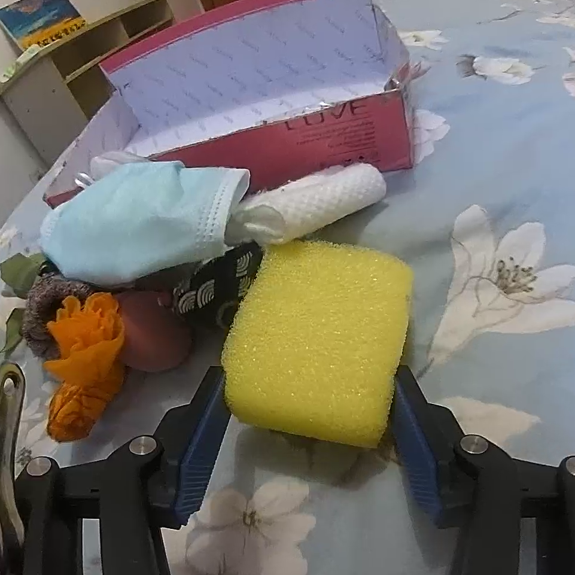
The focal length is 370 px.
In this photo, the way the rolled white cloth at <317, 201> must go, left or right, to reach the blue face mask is left.
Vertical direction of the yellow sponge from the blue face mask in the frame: down
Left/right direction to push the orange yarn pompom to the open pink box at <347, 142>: right.
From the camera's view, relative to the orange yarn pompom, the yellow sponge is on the right.
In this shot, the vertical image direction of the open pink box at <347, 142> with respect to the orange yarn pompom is up.
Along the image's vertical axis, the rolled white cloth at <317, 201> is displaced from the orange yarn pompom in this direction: up.
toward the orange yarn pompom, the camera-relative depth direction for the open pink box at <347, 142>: closer
